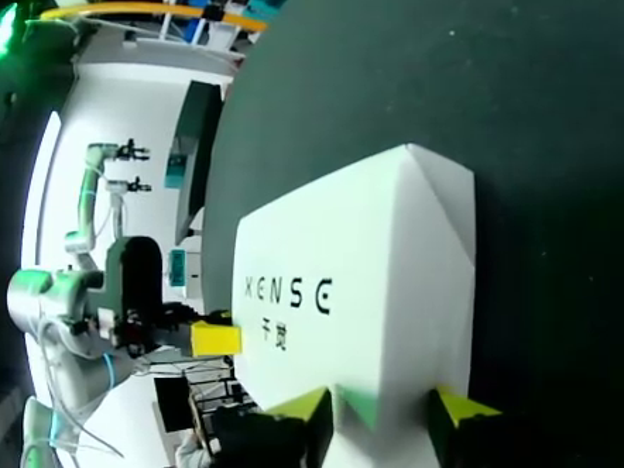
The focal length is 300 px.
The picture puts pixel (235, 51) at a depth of 304 cm.
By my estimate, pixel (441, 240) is 10 cm from the camera.
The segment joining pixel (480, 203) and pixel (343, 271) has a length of 6 cm.
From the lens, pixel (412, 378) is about 9 cm away.
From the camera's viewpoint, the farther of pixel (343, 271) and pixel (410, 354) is pixel (343, 271).
